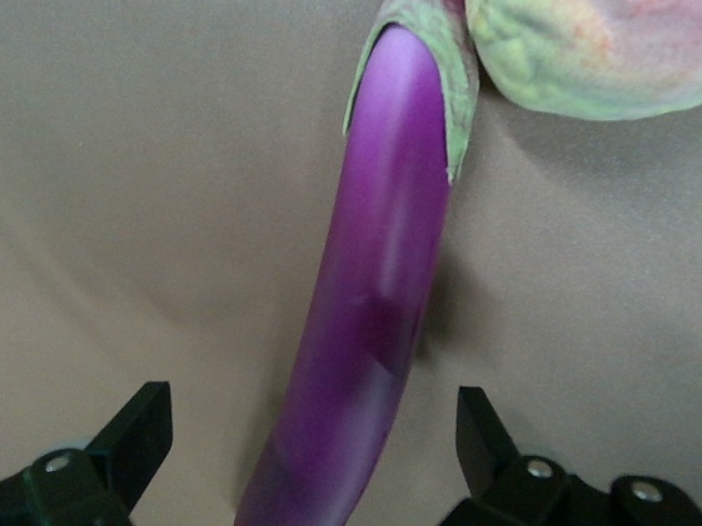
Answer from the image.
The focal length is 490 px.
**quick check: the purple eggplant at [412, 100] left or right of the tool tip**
right

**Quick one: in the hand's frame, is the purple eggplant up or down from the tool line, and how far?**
10.1 cm up

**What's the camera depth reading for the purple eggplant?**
13.5 cm

